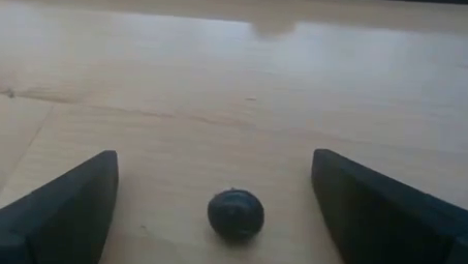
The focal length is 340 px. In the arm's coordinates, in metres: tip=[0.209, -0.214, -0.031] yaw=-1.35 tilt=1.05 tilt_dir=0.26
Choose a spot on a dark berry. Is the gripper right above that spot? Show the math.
Dark berry: at (236, 213)
Spot straight below the gripper: (221, 175)
Gap right in the image ~ 0.003 m
Gap up in the image ~ -0.018 m
Image right, in the arm's axes = (cos(yaw), sin(yaw)) = (cos(-1.35), sin(-1.35)) = (0.219, -0.976)
Image up, in the arm's axes = (-sin(yaw), cos(yaw)) = (0.976, 0.219)
Move = gap right * image right + gap up * image up = 0.003 * (0.219, -0.976) + (-0.018) * (0.976, 0.219) = (-0.017, -0.007) m
Goal = tip + move = (0.209, -0.214) + (-0.017, -0.007) = (0.192, -0.221) m
Length of the move = sqrt((-0.017)**2 + (-0.007)**2) = 0.018 m
Lined up (within 0.02 m)? 0.018 < 0.02, so yes
